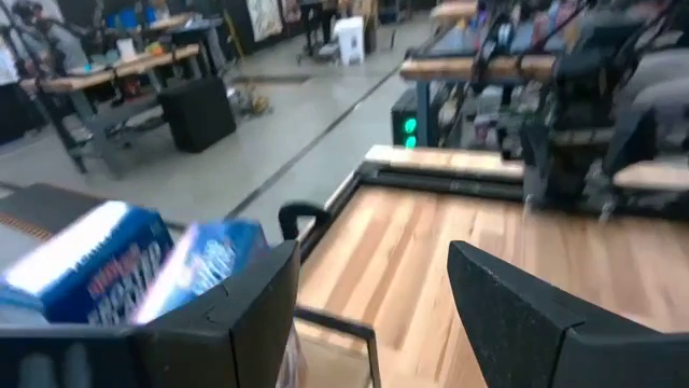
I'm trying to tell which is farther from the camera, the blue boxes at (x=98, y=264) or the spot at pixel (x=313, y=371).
spot at pixel (x=313, y=371)

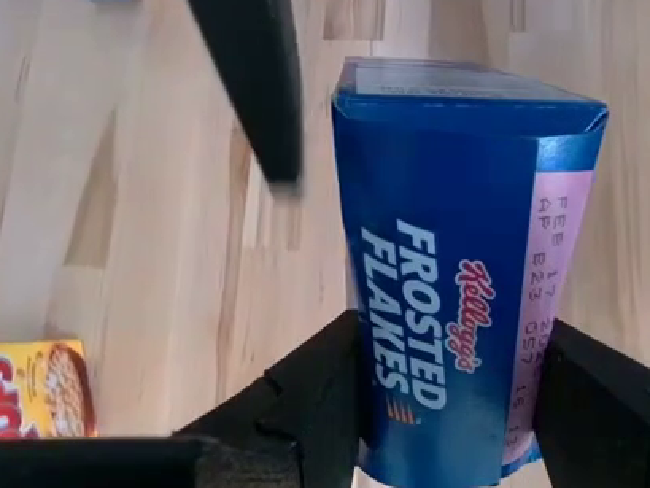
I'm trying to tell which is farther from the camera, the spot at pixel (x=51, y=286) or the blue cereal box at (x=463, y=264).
spot at pixel (x=51, y=286)

